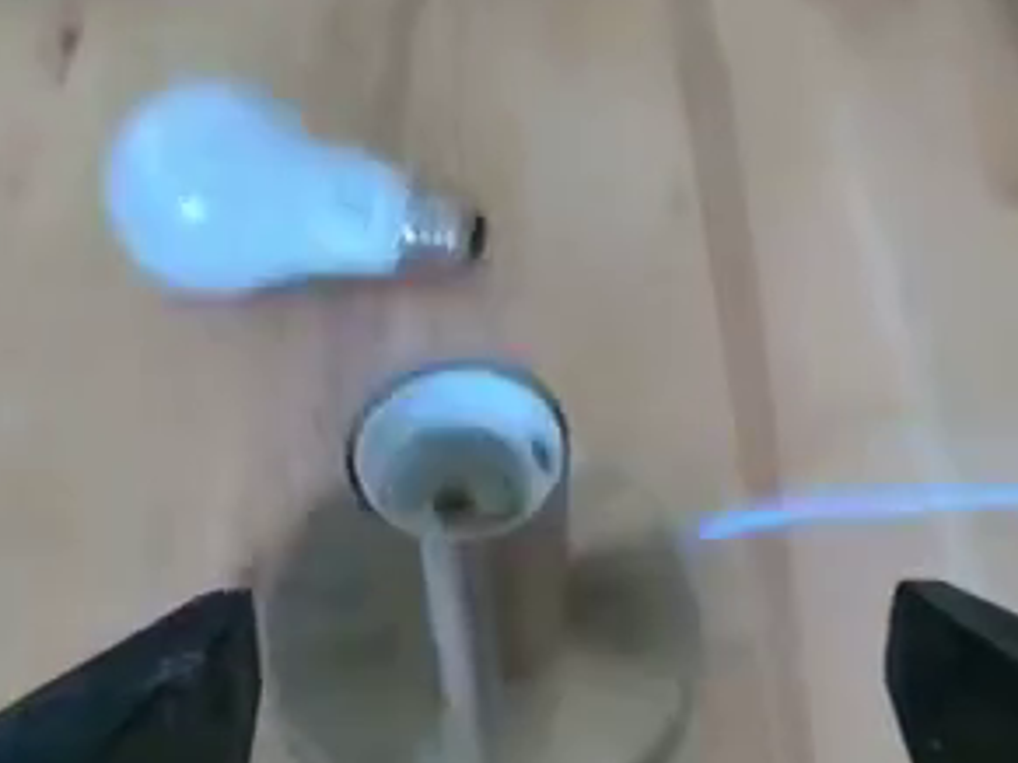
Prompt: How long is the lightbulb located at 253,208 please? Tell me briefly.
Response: About 0.090m.

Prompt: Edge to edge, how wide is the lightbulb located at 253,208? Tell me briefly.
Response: The lightbulb located at 253,208: about 0.048m.

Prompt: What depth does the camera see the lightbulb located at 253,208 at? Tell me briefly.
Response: About 0.312m.

